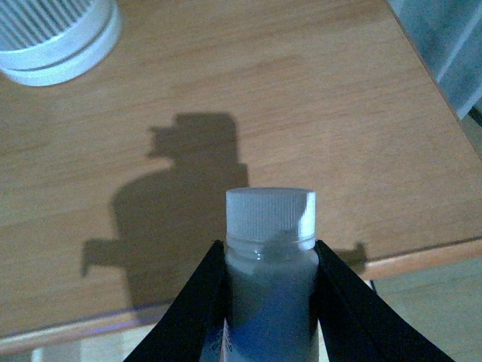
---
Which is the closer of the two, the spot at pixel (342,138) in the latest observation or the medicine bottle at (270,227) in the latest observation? The medicine bottle at (270,227) in the latest observation, by the look of it.
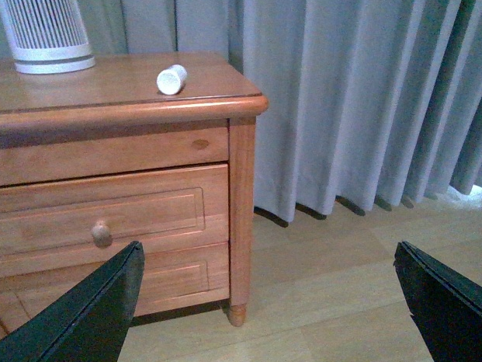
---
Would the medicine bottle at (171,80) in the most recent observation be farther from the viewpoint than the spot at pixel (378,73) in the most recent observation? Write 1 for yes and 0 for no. 0
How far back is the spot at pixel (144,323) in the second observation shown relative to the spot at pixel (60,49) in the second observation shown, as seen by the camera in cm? My estimate is 15.7 centimetres.
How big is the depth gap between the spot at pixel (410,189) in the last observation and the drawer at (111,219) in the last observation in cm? Around 56.0 centimetres, I think.
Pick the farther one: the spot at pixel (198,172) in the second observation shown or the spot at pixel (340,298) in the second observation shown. The spot at pixel (340,298) in the second observation shown lies farther out.
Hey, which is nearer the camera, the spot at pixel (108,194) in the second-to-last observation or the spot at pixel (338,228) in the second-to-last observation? That would be the spot at pixel (338,228) in the second-to-last observation.
